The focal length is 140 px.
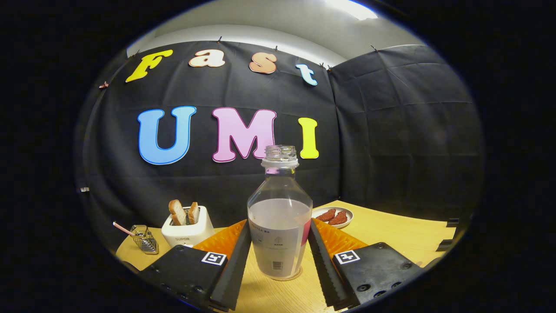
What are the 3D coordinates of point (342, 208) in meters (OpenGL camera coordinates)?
(0.285, -0.251, -0.600)

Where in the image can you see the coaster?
(296, 275)

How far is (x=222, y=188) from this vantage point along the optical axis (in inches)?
23.49

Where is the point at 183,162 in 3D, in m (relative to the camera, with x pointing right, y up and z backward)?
(-0.426, 0.000, -0.508)

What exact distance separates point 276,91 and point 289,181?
0.86 m

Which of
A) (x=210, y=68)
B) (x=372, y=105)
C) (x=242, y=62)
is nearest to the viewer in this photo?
(x=210, y=68)

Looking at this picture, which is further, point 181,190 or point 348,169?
point 348,169

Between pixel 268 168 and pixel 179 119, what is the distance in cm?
63.7

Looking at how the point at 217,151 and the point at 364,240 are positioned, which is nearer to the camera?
the point at 364,240

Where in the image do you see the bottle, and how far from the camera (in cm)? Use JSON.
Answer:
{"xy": [279, 226], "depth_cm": 10.3}

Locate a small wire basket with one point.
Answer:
[145, 240]

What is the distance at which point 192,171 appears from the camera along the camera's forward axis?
0.53 meters

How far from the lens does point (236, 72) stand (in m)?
0.65

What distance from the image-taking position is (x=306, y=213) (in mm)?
112

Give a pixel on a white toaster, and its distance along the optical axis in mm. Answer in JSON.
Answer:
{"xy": [187, 229], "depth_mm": 225}

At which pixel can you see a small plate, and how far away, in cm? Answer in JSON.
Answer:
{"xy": [349, 213], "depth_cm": 55.2}

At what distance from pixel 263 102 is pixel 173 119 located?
0.49m

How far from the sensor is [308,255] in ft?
1.03

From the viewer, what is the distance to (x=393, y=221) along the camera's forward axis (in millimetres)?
395

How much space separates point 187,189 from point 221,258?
0.58m

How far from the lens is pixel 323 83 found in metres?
1.08

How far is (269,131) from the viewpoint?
2.445 ft

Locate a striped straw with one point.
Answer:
(123, 229)
